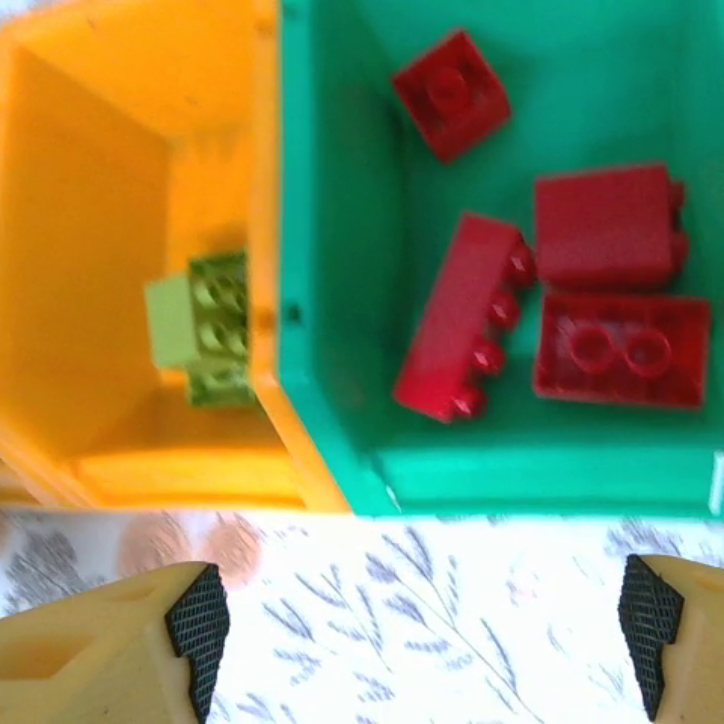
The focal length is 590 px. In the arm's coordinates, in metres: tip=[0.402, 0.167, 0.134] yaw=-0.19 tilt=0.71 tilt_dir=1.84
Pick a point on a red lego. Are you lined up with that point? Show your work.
Red lego: at (453, 97)
Where the gripper would land if lowered vertically: (543, 523)
Gap right in the image ≈ -0.018 m
Gap up in the image ≈ 0.147 m
Image right, in the arm's axes = (cos(yaw), sin(yaw)) = (cos(-0.19), sin(-0.19)) = (0.982, -0.189)
Image up, in the arm's axes = (-sin(yaw), cos(yaw)) = (0.189, 0.982)
Move = gap right × image right + gap up × image up = -0.018 × (0.982, -0.189) + 0.147 × (0.189, 0.982) = (0.010, 0.148) m
Goal = tip + move = (0.402, 0.167) + (0.010, 0.148) = (0.412, 0.315) m
Distance to move = √(0.010² + 0.148²) = 0.148 m
Lined up (within 0.02 m)? 0.148 ≥ 0.02, so no
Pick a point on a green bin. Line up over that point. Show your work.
Green bin: at (614, 82)
Where the gripper would land if lowered vertically: (543, 523)
Gap right in the image ≈ 0.035 m
Gap up in the image ≈ 0.153 m
Image right, in the arm's axes = (cos(yaw), sin(yaw)) = (cos(-0.19), sin(-0.19)) = (0.982, -0.189)
Image up, in the arm's axes = (-sin(yaw), cos(yaw)) = (0.189, 0.982)
Move = gap right × image right + gap up × image up = 0.035 × (0.982, -0.189) + 0.153 × (0.189, 0.982) = (0.063, 0.144) m
Goal = tip + move = (0.402, 0.167) + (0.063, 0.144) = (0.465, 0.311) m
Distance to move = √(0.063² + 0.144²) = 0.157 m
Lined up before the move (within 0.02 m)? 0.157 ≥ 0.02, so no
